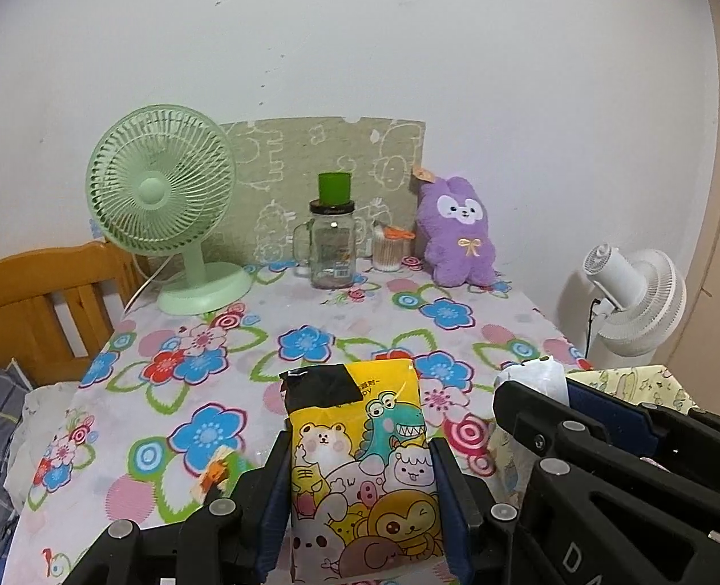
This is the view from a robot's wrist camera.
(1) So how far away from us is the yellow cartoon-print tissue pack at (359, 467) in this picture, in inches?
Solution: Depth: 3.7 in.
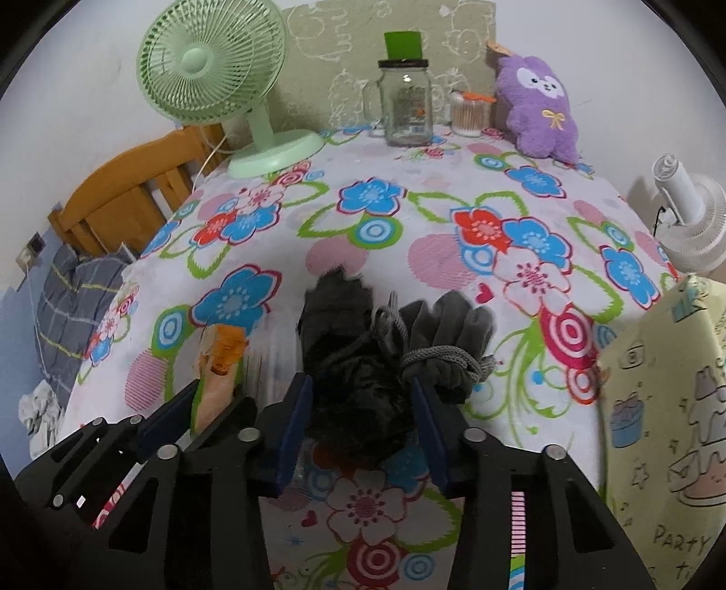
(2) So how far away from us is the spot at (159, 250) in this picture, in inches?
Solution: Depth: 11.6 in.
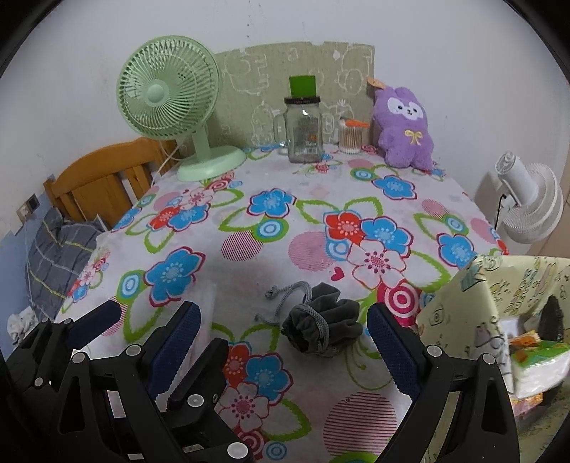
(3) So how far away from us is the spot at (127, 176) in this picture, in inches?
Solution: Depth: 23.5 in.
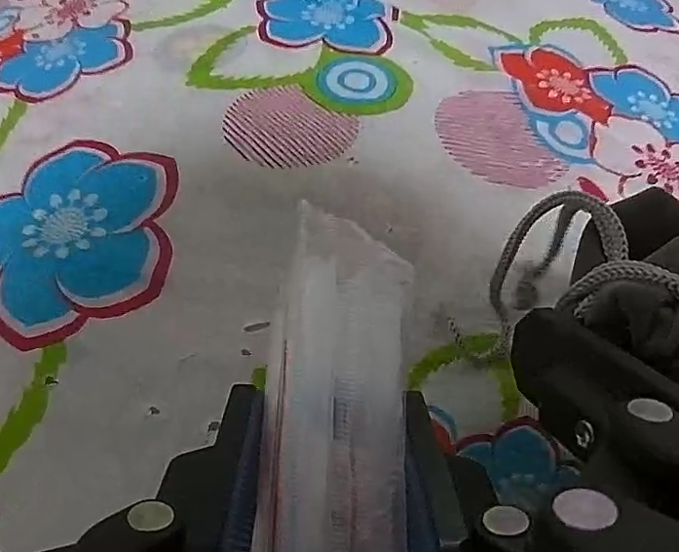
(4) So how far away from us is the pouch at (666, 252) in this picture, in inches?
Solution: Depth: 4.4 in.
